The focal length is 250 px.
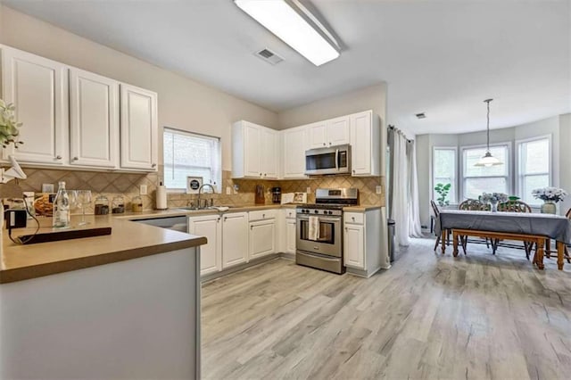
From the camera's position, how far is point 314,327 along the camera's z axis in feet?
6.95

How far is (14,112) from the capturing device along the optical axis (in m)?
2.03

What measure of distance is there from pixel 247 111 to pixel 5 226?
3506mm

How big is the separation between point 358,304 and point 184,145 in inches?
120

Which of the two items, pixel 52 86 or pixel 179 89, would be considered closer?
pixel 52 86

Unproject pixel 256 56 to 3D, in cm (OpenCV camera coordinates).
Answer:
(-34, -159, 293)

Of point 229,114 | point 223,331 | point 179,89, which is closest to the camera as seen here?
point 223,331

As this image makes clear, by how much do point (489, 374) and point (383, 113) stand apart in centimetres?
314

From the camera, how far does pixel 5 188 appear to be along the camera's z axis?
7.08 feet

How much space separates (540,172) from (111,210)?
8.13 m

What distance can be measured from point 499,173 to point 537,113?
1621mm

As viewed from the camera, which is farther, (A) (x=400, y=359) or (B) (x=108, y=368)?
(A) (x=400, y=359)

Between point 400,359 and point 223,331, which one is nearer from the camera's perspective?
point 400,359

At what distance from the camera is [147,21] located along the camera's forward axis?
7.66 feet

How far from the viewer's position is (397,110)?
191 inches

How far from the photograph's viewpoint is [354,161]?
3.68 metres

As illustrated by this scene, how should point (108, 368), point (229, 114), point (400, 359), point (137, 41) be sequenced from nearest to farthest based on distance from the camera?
point (108, 368), point (400, 359), point (137, 41), point (229, 114)

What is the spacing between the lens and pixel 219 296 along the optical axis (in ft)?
8.87

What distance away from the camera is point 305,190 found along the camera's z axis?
4594 millimetres

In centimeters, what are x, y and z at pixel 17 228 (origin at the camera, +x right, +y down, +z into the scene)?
(-153, 22, 141)

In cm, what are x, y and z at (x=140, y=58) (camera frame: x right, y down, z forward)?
(-176, -160, 298)

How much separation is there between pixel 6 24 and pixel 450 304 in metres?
4.97

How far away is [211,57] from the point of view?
295 cm
